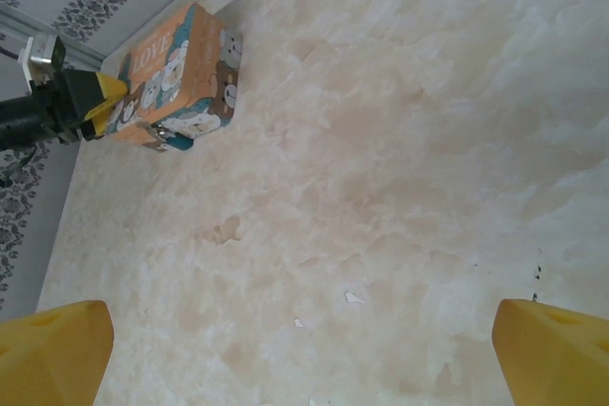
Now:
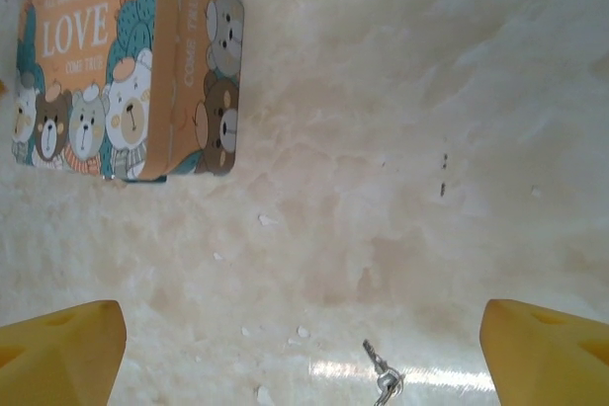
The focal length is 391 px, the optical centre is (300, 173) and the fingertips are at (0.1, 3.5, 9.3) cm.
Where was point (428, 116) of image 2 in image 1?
[525, 226]
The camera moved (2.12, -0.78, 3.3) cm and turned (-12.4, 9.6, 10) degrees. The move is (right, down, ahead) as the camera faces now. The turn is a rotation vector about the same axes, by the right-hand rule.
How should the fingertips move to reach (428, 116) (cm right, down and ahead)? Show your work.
In image 1: (525, 226)
Lens distortion: small, but there's too little parallax to triangulate reliably
Estimated depth ≈ 19.7 cm
Right of the camera = (x - centre x) * depth / focal length = (428 - 300) * 19.7 / 391 = 6.4 cm
Down from the camera = (y - centre y) * depth / focal length = (116 - 173) * 19.7 / 391 = -2.9 cm
From the fingertips = (right, down, depth) - fingertips = (6.4, -2.9, 19.7) - (0.1, 3.5, 9.3) = (6.3, -6.4, 10.4) cm
Is that point where the fingertips would close? no
